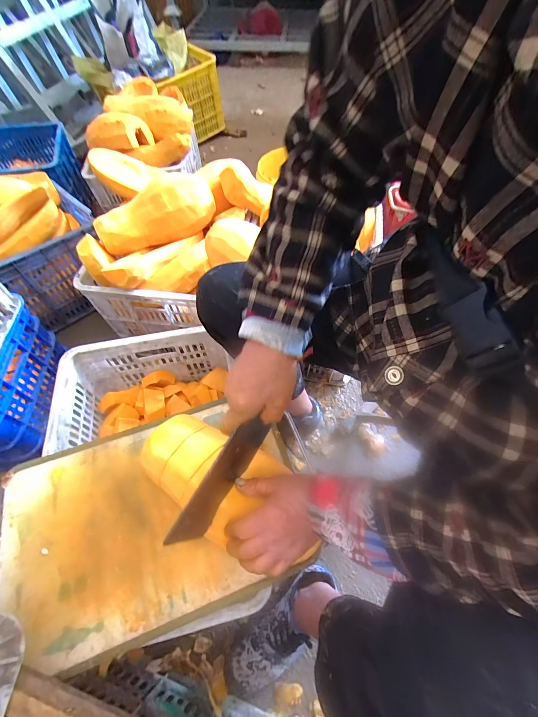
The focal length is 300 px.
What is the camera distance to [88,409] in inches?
27.15

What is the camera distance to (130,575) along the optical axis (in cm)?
41.9

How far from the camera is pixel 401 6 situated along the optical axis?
0.541 ft

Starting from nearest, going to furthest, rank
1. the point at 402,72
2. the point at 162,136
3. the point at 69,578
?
the point at 402,72
the point at 69,578
the point at 162,136

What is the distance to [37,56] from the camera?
6.107ft

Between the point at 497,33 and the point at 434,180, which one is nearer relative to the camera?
the point at 497,33

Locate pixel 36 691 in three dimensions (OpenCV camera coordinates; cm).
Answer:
(-24.7, 35.6, 32.0)

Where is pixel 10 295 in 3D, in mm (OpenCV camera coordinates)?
(-598, -145, 723)

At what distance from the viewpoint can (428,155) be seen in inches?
7.13

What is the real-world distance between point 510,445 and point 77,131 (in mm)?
2614

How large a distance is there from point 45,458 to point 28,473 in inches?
1.22

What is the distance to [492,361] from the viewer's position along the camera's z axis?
0.193 m

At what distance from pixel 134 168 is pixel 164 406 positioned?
2.290ft

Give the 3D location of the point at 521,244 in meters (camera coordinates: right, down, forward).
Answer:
(0.129, -0.058, 0.150)

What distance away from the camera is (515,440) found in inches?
7.39

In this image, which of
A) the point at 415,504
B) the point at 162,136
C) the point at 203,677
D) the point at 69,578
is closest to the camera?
the point at 415,504

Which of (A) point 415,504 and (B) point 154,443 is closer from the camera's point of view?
(A) point 415,504

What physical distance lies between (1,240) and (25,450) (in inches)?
22.65

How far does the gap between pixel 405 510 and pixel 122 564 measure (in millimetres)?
395

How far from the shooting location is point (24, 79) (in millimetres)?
1546

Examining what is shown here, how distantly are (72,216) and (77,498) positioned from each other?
1015 millimetres

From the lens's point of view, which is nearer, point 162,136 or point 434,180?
point 434,180

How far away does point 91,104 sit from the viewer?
1.862 m
